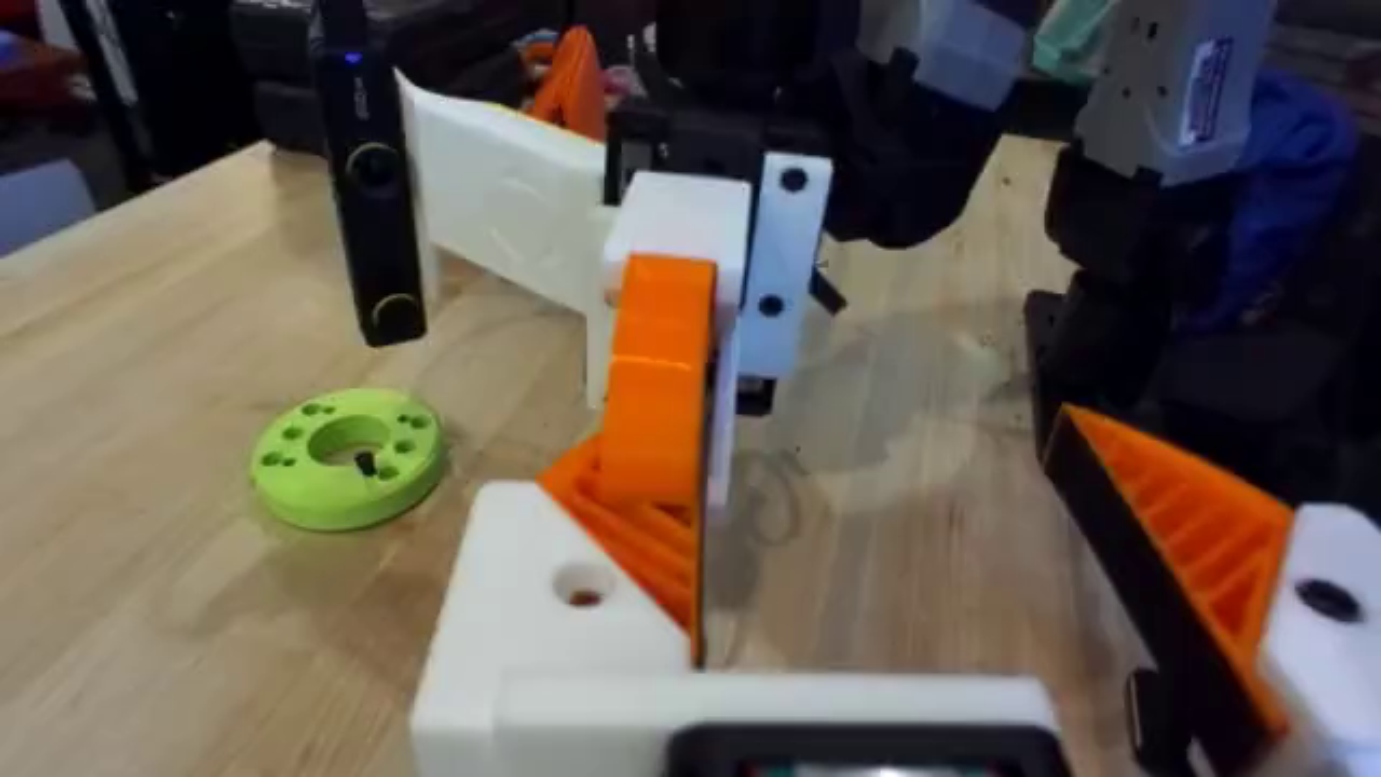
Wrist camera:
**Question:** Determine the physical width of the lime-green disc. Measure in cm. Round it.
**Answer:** Around 9 centimeters across.

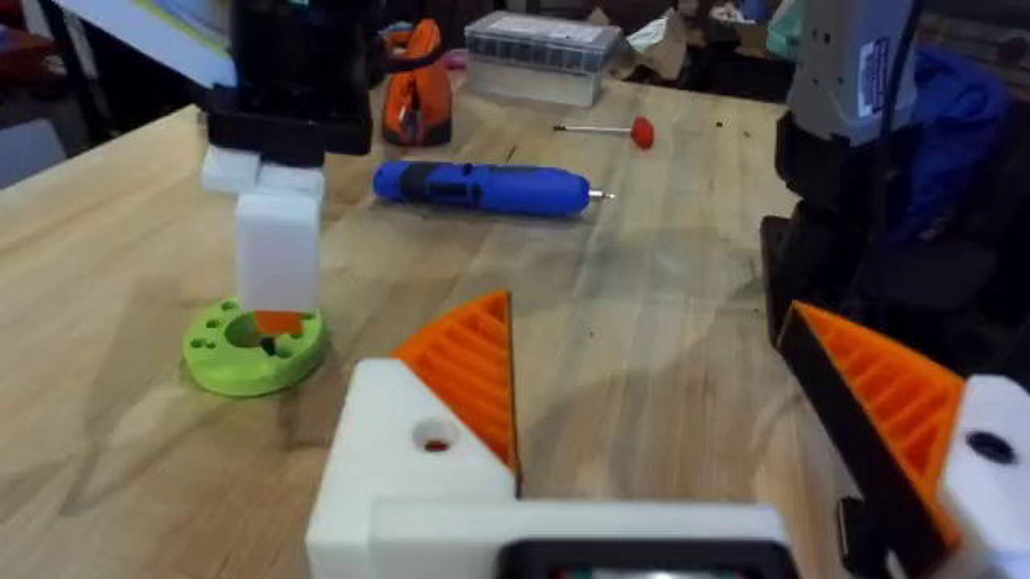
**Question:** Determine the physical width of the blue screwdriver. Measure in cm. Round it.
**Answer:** Around 4 centimeters across.

